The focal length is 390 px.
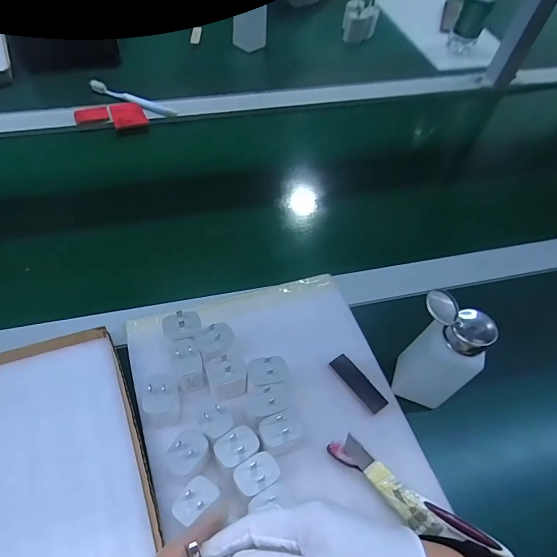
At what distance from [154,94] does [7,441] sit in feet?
2.574

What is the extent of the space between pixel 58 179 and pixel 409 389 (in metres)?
0.632

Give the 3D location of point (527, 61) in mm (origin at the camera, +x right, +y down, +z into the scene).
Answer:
(672, -574, 1218)

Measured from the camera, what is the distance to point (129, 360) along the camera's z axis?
1.387 ft

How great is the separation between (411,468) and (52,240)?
62.2 centimetres

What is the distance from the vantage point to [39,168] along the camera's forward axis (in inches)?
25.35

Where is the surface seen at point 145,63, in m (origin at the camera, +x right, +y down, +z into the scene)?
(-0.287, -0.441, 0.871)

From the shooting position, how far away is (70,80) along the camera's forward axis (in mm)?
786

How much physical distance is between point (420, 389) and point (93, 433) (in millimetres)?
377

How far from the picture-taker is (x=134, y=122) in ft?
2.314

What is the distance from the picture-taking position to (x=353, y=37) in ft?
3.198

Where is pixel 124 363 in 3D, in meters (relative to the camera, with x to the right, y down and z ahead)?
(-0.175, 0.099, 0.417)

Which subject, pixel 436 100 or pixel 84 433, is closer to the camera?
pixel 84 433

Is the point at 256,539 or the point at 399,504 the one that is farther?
the point at 399,504

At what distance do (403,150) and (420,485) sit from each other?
38.42 inches

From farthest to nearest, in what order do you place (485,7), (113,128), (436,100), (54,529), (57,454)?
(436,100) > (485,7) > (113,128) > (57,454) > (54,529)

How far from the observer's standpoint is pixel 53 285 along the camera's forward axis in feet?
2.009

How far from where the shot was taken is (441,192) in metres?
1.114

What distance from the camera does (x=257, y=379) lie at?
0.380 m

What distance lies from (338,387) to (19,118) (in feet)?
2.353

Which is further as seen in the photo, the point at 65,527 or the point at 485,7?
the point at 485,7

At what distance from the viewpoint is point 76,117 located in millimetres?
705

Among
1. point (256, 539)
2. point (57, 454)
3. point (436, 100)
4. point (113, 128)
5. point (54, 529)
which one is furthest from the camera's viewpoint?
point (436, 100)
